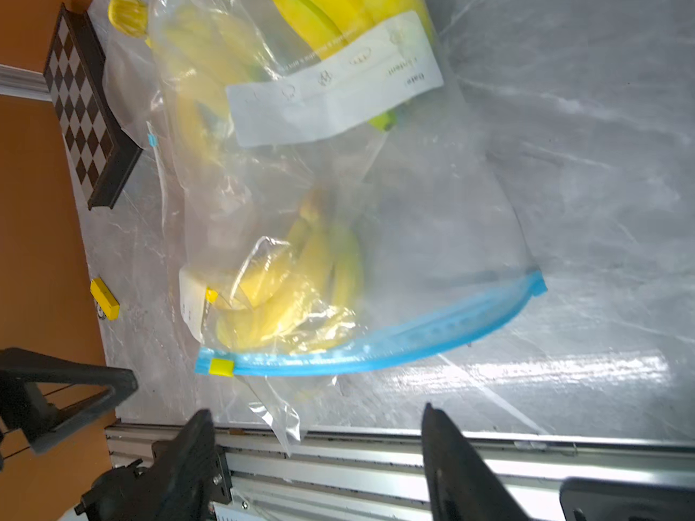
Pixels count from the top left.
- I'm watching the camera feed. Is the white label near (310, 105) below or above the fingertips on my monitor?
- above
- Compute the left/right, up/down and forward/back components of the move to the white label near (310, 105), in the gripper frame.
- 0.8 centimeters left, 4.6 centimeters up, 19.1 centimeters forward
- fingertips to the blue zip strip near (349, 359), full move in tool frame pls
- 1.5 centimeters right, 6.1 centimeters down, 8.2 centimeters forward
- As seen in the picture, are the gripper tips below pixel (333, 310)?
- yes
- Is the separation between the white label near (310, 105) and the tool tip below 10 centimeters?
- no
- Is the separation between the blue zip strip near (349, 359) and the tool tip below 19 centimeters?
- yes
